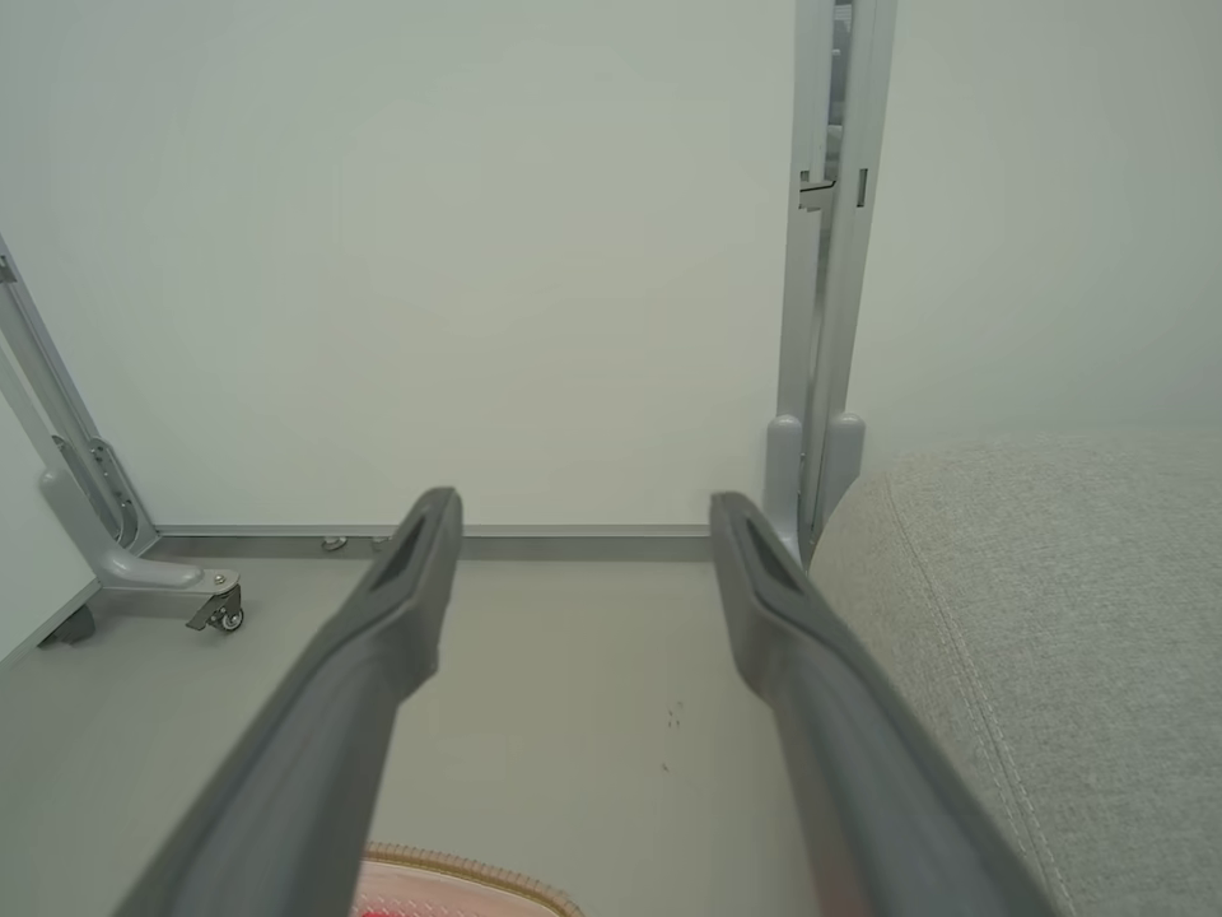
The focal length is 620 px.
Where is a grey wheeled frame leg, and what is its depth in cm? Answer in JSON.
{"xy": [124, 571], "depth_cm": 90.9}
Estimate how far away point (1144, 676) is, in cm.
25.9
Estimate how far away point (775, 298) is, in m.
0.69
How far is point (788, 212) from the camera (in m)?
0.64
